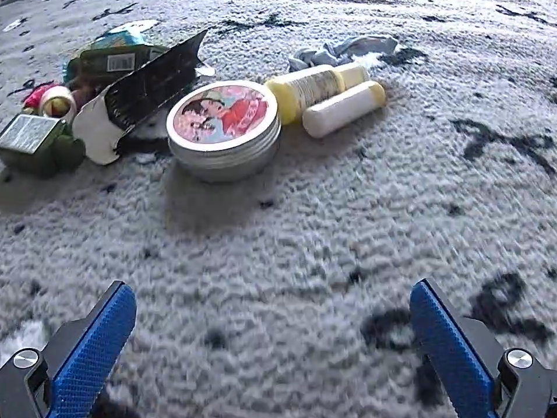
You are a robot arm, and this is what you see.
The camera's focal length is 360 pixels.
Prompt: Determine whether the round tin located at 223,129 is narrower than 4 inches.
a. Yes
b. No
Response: a

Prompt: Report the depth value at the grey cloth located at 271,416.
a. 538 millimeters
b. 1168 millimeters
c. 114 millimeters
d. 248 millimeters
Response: c

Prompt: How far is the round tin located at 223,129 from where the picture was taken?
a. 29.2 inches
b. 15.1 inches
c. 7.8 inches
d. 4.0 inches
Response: c

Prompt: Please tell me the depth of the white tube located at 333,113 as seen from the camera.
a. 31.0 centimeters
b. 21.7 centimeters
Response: b

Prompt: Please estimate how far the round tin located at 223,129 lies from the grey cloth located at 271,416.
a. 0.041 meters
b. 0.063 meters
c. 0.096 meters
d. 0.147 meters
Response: d

